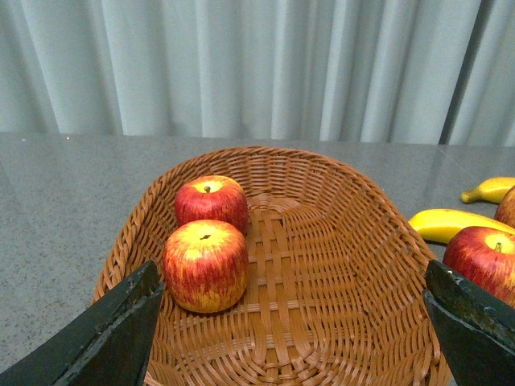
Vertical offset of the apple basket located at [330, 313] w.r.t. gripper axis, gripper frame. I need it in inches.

down by 6 inches

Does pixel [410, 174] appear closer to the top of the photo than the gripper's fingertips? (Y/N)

Y

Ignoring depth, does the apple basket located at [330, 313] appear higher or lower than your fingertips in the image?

lower

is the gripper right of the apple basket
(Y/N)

N

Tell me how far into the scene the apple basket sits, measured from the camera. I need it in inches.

roughly 10 inches

